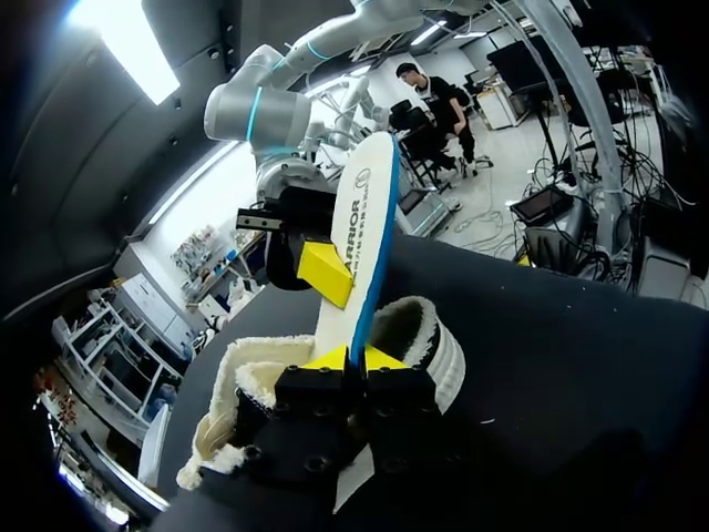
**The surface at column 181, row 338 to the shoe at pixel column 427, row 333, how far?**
167.6 inches

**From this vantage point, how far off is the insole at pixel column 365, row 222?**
4.9 inches

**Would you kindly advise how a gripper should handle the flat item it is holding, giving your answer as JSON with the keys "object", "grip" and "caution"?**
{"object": "insole", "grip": "pinch it gently by its edges or across its thin sides", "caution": "it is flexible, so avoid squeezing hard or bending it sharply"}

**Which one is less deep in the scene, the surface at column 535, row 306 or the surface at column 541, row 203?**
the surface at column 535, row 306

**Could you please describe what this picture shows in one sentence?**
A gripper with yellow fingertips holds a white and blue insole above fleece-lined white footwear, with a white robot arm nearby and a person in dark clothes in the background.

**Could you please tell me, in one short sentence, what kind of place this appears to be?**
It appears to be a robotics lab or workshop.

